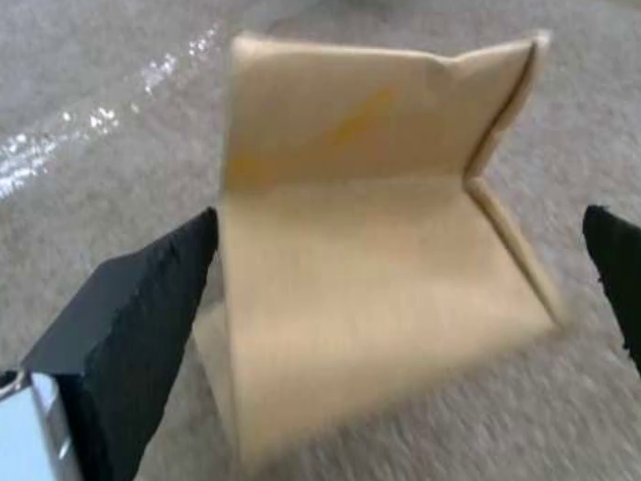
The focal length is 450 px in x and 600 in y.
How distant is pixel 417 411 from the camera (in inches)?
6.07

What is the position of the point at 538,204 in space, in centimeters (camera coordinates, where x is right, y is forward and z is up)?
(11.4, 22.3, 1.4)

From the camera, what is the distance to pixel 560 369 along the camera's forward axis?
0.532ft

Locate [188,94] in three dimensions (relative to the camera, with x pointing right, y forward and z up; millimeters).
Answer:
(-82, 292, 70)

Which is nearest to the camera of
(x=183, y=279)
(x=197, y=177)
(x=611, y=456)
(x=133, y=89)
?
(x=183, y=279)

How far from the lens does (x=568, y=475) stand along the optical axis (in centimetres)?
13.8

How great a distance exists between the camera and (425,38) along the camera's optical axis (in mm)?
351

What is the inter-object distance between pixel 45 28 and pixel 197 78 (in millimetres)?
150

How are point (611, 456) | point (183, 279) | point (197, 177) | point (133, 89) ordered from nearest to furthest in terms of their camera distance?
1. point (183, 279)
2. point (611, 456)
3. point (197, 177)
4. point (133, 89)

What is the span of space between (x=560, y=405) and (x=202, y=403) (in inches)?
4.96

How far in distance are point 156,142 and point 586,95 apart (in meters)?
0.281

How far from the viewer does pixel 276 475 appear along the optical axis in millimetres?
144

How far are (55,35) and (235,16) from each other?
13.3 centimetres

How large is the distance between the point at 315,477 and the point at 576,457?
86 mm

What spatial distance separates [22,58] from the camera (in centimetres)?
33.6

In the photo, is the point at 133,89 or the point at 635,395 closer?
the point at 635,395

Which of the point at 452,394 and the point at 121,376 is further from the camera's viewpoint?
the point at 452,394

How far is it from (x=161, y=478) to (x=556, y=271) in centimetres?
16.9

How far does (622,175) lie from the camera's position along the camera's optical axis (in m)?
0.238

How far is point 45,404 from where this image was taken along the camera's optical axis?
0.074 m

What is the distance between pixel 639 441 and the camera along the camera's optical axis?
14.4cm

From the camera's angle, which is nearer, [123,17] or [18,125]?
[18,125]

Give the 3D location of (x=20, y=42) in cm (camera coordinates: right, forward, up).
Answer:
(-22.0, 35.5, 11.1)
